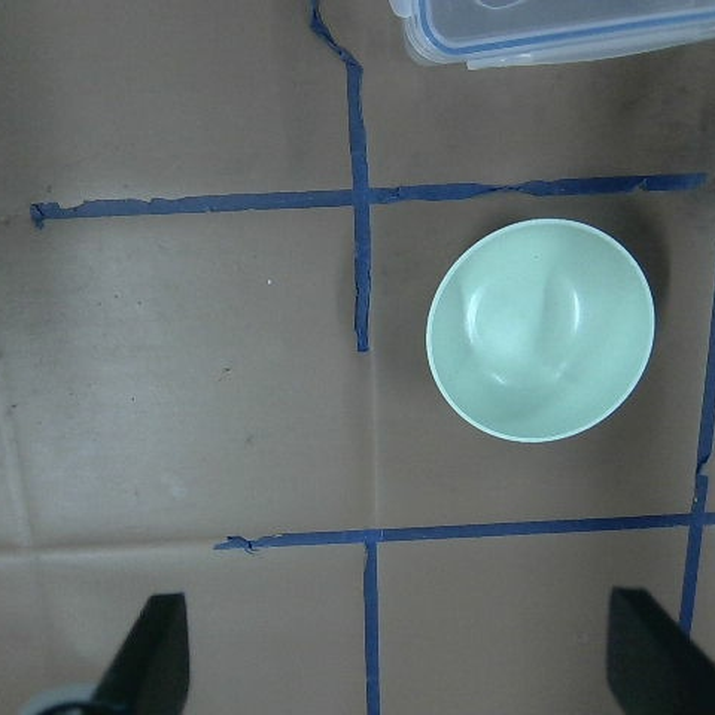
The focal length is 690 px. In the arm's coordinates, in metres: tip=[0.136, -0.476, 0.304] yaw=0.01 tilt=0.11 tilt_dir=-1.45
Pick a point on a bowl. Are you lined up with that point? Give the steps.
Bowl: at (539, 328)
Spot straight below the gripper: (356, 351)
Gap right in the picture: about 0.122 m
Gap up in the picture: about 0.015 m
Picture right, in the arm's axes = (cos(yaw), sin(yaw)) = (cos(0.01), sin(0.01)) = (1.000, 0.010)
Picture up, in the arm's axes = (-sin(yaw), cos(yaw)) = (-0.010, 1.000)
Move = gap right * picture right + gap up * picture up = 0.122 * (1.000, 0.010) + 0.015 * (-0.010, 1.000) = (0.122, 0.016) m
Goal = tip + move = (0.136, -0.476) + (0.122, 0.016) = (0.258, -0.460) m
Distance to move = sqrt(0.122^2 + 0.016^2) = 0.123 m
Lined up (within 0.02 m)? 0.123 >= 0.02, so no
